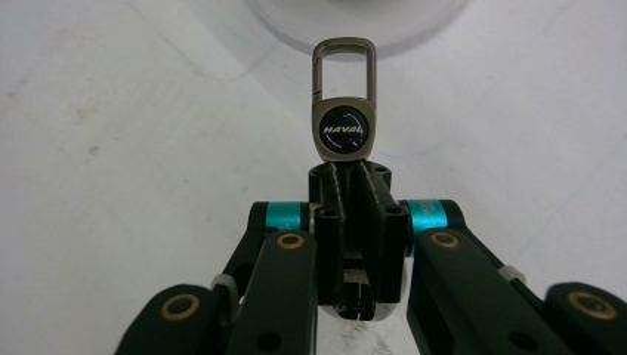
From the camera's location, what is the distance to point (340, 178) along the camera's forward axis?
12.0cm

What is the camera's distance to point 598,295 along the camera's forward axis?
5.6 centimetres

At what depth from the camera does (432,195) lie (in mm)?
194

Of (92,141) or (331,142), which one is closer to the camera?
(331,142)

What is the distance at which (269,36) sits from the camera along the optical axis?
22.7 cm

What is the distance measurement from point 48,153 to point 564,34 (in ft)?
1.214

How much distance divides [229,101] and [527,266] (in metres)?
0.212

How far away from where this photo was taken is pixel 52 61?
262 millimetres

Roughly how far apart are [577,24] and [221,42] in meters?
0.229

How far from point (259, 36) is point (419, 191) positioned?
0.504 ft

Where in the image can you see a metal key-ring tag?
(342, 127)

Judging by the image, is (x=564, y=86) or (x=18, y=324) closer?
(x=564, y=86)

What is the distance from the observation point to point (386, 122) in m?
0.204

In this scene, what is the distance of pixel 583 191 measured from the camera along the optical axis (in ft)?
0.586

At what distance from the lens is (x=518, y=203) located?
18.4cm

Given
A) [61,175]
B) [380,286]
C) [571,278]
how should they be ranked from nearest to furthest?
1. [380,286]
2. [571,278]
3. [61,175]

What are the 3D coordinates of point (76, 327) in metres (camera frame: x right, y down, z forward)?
(-0.170, 0.108, 0.229)

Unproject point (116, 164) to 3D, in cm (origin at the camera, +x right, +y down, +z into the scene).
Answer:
(-14.7, -0.9, 23.8)
